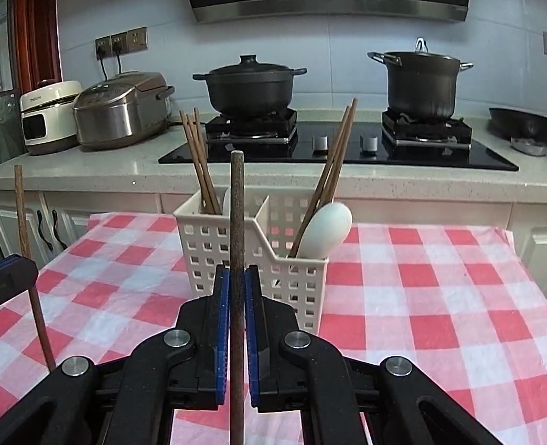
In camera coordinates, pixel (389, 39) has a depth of nine hundred eight millimetres.
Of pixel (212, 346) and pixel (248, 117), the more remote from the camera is pixel (248, 117).
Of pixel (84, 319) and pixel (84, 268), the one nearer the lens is pixel (84, 319).
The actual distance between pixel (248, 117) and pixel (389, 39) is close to five hundred ninety-one millimetres.
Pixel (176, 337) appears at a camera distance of seventy-eight millimetres.
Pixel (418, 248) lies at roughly four hundred ninety-five millimetres from the camera.
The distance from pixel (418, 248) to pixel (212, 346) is four hundred eighty-eight millimetres.
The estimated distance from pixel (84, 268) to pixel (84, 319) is one hundred thirty-eight millimetres.
